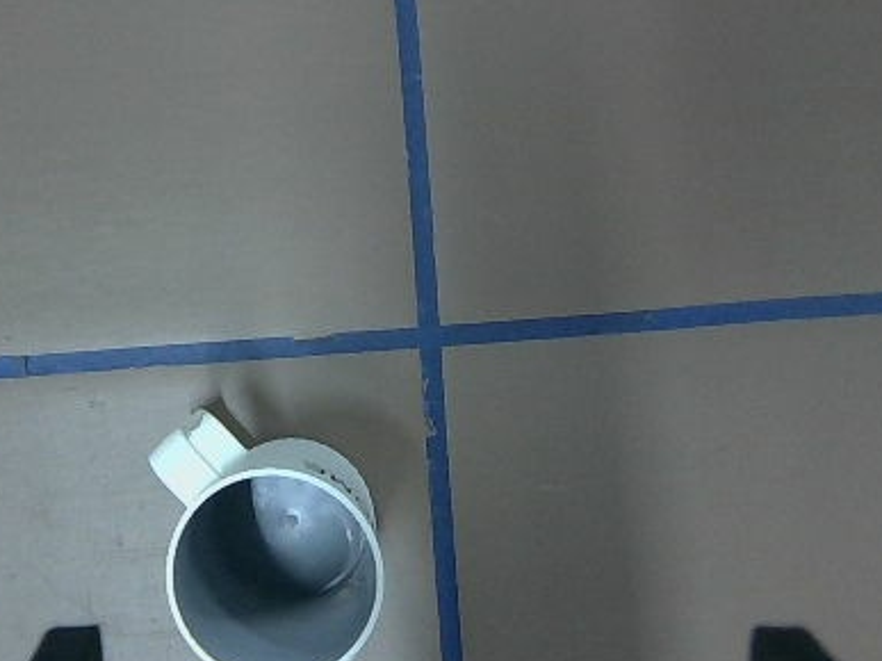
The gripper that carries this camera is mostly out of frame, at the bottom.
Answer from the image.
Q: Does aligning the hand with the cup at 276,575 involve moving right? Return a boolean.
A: False
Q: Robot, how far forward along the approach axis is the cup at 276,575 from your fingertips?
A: 12.7 inches.
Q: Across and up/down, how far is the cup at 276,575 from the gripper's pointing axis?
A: Left by 1.7 inches / down by 4.8 inches.
